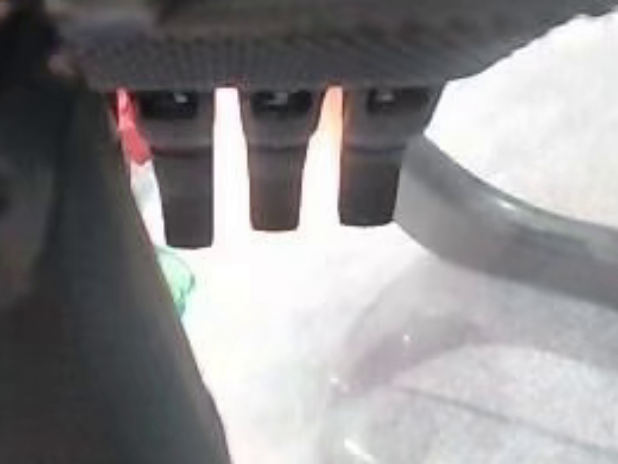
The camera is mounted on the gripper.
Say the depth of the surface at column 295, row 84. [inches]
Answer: 2.6 inches
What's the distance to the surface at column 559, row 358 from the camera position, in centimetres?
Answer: 63.6 centimetres
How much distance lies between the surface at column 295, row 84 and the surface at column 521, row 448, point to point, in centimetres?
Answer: 59.1 centimetres
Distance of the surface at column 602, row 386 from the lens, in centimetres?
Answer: 59.0 centimetres
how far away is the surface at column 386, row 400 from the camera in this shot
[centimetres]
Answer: 73.5 centimetres
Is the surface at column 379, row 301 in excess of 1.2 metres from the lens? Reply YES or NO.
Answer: NO
